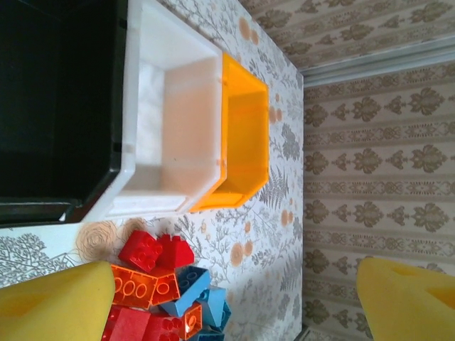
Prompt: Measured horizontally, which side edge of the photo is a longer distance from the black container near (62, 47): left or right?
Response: Right

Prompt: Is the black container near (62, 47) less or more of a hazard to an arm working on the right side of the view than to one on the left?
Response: Less

